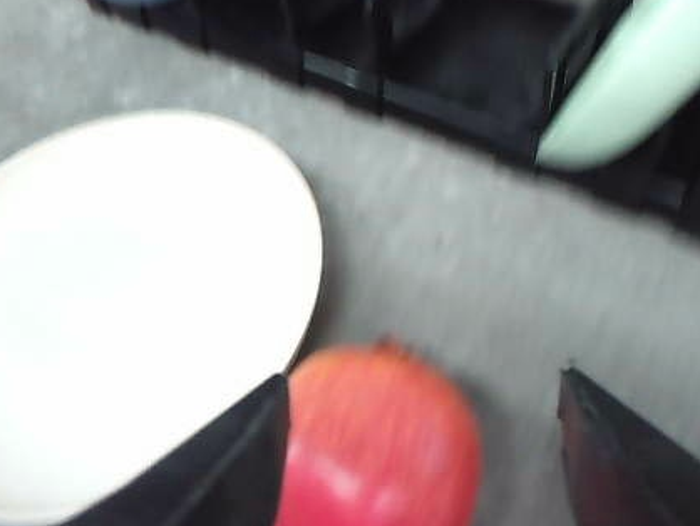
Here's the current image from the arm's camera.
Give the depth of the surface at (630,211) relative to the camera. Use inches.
13.1in.

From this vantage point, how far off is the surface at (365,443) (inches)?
9.2in.

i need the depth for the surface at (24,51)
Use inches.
19.1in.

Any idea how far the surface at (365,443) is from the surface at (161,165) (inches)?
8.8in.

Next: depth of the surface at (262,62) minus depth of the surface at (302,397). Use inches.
7.1in.

